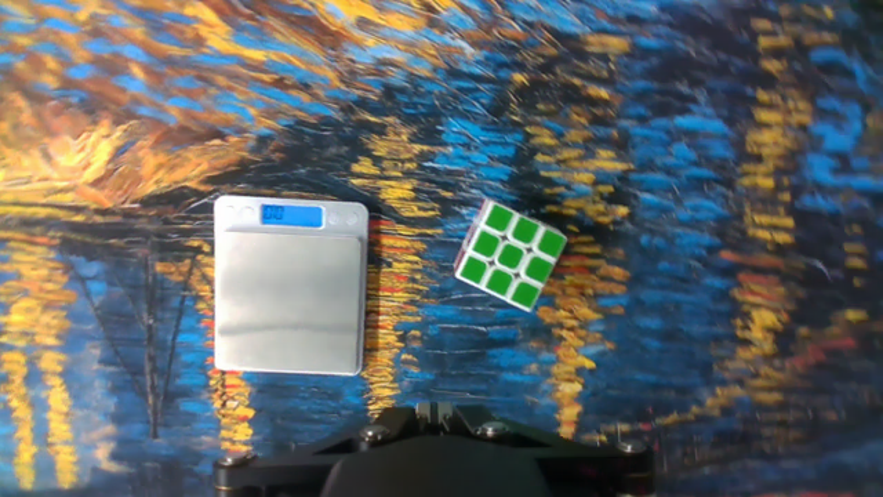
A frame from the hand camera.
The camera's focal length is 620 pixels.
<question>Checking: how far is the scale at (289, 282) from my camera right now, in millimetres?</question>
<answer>The scale at (289, 282) sits 440 millimetres from the camera.</answer>
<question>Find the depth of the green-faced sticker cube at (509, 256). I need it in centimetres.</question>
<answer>The camera is separated from the green-faced sticker cube at (509, 256) by 40.0 centimetres.</answer>
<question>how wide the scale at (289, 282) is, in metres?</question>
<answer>The span of the scale at (289, 282) from edge to edge is 0.106 metres.</answer>
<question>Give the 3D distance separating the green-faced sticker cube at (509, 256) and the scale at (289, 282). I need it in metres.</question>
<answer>The distance from the green-faced sticker cube at (509, 256) to the scale at (289, 282) is 0.158 metres.</answer>
